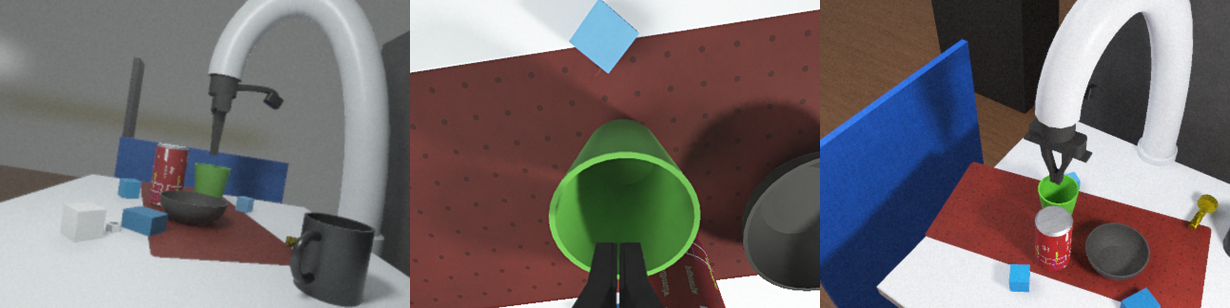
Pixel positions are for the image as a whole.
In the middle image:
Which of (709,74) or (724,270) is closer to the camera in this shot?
(709,74)

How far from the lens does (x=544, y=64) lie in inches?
9.20

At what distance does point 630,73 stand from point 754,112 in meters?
0.10

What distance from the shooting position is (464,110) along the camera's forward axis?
24.7 centimetres

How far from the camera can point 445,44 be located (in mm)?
230

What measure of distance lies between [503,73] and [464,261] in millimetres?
173

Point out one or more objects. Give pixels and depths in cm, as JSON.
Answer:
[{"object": "can", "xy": [693, 296], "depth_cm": 20.4}, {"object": "cube", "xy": [603, 36], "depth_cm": 19.8}, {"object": "cup", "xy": [625, 199], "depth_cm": 25.0}, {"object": "bowl", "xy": [808, 222], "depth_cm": 27.8}]

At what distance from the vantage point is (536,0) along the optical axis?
0.22 metres

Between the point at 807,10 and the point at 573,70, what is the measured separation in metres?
0.16

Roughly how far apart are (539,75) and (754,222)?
0.655 feet

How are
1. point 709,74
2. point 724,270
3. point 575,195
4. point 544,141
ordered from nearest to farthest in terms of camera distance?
1. point 575,195
2. point 709,74
3. point 544,141
4. point 724,270

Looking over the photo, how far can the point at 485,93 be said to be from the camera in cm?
24.2

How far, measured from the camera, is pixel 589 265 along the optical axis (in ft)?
0.62

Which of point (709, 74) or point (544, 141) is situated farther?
point (544, 141)

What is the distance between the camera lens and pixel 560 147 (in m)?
0.26

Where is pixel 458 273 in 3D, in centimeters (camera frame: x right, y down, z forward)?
(-14.0, 10.7, 30.7)

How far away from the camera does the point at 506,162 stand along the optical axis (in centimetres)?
26.3

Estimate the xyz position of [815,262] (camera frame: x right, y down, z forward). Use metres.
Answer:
(0.164, 0.089, 0.272)
